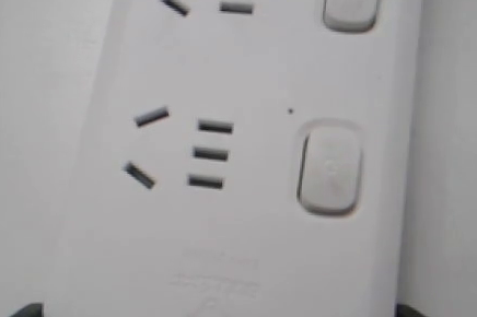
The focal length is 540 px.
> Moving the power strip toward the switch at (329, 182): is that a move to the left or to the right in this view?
Right.
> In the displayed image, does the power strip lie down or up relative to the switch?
Down.
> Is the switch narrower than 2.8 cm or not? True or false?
True.
